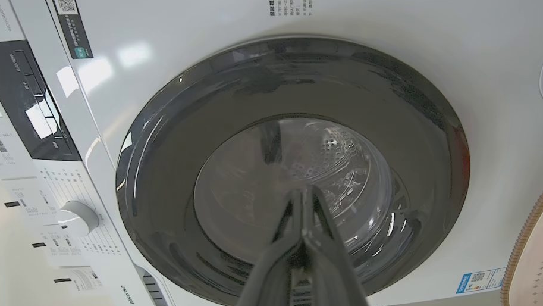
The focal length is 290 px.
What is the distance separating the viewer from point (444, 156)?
0.323m

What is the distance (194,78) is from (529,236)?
1.386ft

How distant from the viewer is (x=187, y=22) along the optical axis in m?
0.290

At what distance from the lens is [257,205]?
0.454 m

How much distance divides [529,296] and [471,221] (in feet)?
0.388

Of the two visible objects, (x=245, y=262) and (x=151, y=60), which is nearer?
(x=151, y=60)

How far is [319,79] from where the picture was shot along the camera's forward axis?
0.932 feet

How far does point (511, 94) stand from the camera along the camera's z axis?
32.7cm

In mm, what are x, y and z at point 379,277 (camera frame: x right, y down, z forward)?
(172, 197, 449)

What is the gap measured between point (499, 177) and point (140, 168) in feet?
1.542

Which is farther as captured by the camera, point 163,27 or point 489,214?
point 489,214

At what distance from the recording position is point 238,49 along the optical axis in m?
0.278

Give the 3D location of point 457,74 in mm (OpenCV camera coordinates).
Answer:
(217, -92, 316)

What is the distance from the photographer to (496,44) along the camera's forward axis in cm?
29.9

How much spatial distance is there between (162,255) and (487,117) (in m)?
0.453

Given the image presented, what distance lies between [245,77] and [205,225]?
0.216m

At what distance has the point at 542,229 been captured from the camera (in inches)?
12.24

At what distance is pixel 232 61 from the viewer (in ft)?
0.917

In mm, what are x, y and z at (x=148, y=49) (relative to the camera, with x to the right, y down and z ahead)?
(-122, -103, 301)

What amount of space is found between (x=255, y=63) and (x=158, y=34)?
10.2cm

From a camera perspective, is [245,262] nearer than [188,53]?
No
